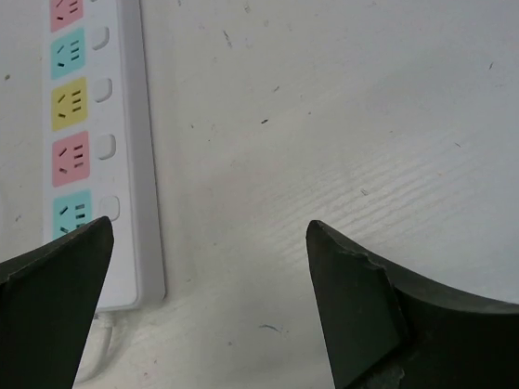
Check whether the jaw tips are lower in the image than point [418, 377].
Nope
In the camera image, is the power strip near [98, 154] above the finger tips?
Yep
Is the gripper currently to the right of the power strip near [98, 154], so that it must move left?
Yep
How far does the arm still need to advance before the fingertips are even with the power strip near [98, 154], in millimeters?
Around 85 millimeters
